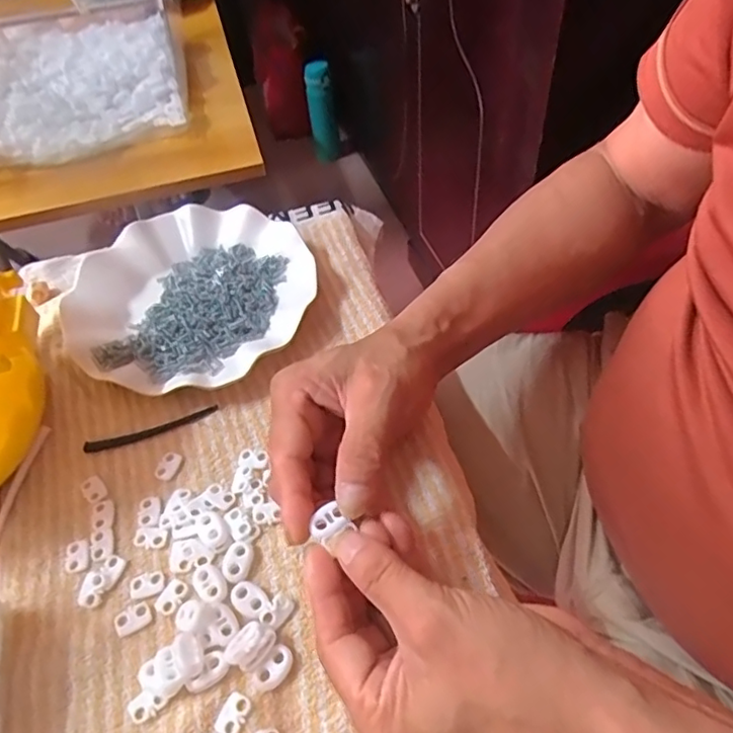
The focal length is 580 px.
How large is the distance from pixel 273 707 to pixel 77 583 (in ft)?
0.427

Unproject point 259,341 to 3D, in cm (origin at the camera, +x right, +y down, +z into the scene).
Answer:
(-7.5, -1.7, 40.9)

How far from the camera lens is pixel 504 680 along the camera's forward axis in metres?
0.212

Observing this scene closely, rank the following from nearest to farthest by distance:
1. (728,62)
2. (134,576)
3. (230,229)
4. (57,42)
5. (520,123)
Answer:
(728,62) → (134,576) → (230,229) → (520,123) → (57,42)

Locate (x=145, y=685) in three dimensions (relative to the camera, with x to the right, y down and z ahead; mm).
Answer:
(-109, 157, 287)

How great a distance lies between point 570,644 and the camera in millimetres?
224

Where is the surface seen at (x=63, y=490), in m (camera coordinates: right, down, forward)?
(-0.187, 0.076, 0.360)

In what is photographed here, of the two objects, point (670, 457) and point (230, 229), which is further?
point (230, 229)

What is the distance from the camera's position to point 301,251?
455mm

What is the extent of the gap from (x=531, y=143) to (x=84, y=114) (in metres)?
0.463

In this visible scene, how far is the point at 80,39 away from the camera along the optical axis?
70.3 cm

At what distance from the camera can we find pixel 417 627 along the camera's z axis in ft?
0.745

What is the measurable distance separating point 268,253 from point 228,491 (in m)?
0.198

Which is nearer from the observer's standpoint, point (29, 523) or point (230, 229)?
point (29, 523)

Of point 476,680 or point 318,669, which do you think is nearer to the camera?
point 476,680

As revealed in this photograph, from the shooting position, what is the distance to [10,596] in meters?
0.323

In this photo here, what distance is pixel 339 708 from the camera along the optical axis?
28.1 centimetres

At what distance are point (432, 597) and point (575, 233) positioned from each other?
271 mm

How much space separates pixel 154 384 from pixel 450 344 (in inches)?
7.64

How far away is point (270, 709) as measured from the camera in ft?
0.925

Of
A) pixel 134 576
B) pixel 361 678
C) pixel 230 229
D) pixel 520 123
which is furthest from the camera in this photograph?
pixel 520 123

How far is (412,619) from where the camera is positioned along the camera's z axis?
230mm

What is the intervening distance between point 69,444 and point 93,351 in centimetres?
6.4
